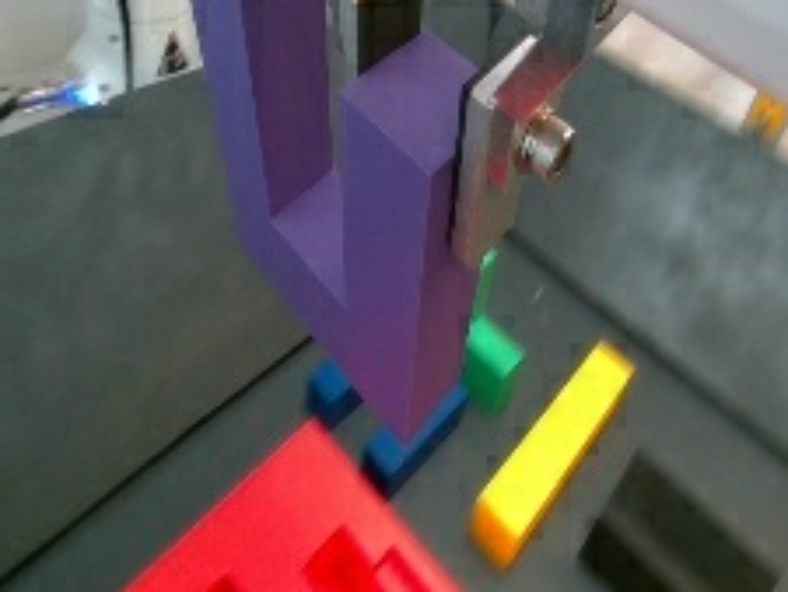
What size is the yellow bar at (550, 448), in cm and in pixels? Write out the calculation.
Real span ~ 20.6 cm
Edges: (481, 549), (616, 353)
Apparent span = sqrt((616 - 481)**2 + (549 - 353)**2) = 238 px
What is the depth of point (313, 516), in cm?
36.7
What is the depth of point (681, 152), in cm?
60.8
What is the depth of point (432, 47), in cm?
14.0
